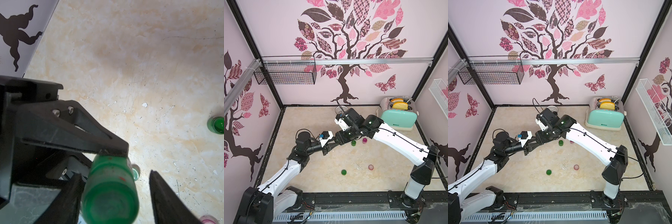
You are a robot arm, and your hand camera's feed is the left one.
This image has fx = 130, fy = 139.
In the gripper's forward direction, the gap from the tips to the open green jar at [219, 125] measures 14.5 cm.
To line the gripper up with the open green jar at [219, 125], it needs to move 20.3 cm right.
